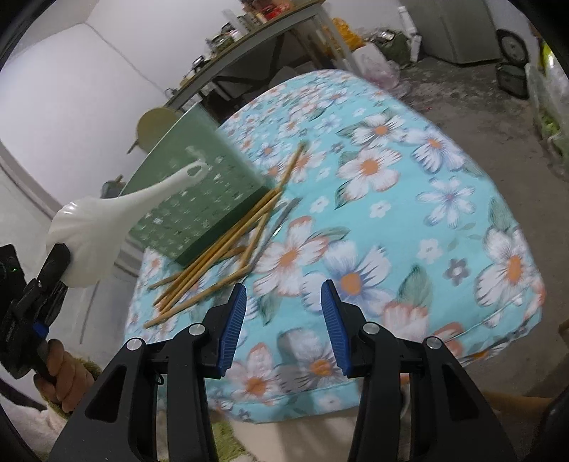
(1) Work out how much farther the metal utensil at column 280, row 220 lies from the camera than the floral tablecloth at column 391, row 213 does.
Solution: 71 millimeters
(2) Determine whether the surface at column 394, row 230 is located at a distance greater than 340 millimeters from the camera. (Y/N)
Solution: N
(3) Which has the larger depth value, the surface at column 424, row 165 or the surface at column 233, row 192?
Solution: the surface at column 233, row 192
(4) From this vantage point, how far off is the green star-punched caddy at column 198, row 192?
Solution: 233 millimeters
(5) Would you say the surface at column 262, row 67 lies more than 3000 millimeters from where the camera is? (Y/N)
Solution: N
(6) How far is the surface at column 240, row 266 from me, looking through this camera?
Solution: 218 millimeters
